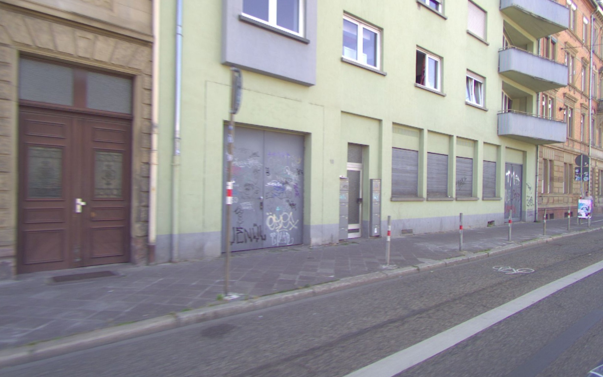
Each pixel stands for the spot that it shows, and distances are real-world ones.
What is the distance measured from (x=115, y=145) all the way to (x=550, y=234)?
13.8 m

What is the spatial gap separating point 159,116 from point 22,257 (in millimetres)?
3143

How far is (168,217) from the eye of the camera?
7.08 meters

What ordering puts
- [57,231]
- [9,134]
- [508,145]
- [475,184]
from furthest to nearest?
[508,145], [475,184], [57,231], [9,134]

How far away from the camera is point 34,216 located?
19.7 feet

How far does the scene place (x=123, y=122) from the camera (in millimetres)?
6855

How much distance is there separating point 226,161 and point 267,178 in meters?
1.13

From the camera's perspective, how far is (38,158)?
6.07 metres

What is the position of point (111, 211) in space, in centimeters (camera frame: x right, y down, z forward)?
(-347, 40, 674)

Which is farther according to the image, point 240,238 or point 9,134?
point 240,238

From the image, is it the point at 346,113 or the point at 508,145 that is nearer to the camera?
the point at 346,113

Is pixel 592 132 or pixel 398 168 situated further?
pixel 592 132

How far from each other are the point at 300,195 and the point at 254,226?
153cm

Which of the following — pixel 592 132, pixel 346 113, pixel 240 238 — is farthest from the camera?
pixel 592 132

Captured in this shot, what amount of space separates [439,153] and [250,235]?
8.36 meters

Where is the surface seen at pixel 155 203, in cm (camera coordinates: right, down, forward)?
(-270, 27, 679)

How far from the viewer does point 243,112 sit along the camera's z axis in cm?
805

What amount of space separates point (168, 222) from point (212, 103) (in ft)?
8.15

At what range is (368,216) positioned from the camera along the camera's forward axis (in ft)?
36.0

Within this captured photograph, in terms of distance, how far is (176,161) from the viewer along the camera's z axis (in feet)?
23.1

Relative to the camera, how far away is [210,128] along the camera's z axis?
297 inches

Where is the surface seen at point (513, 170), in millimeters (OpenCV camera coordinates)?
(10449, -865, 17723)

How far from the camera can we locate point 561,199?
21626 mm
